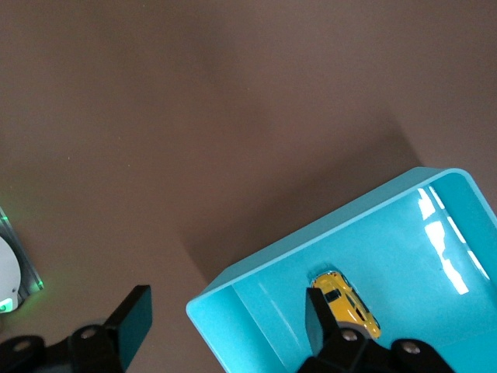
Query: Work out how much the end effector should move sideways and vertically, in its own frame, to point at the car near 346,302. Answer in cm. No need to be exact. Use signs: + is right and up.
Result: [13, -10]
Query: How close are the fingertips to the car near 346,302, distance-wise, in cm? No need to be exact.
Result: 25
